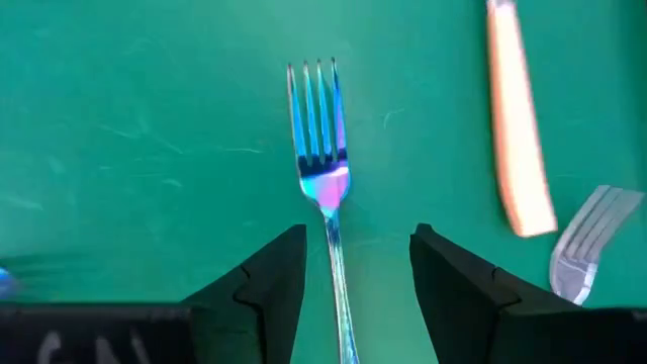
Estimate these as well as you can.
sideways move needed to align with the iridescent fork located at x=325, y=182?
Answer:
1.1 centimeters to the left.
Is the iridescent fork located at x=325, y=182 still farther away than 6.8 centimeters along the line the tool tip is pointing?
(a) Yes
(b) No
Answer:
(b) No
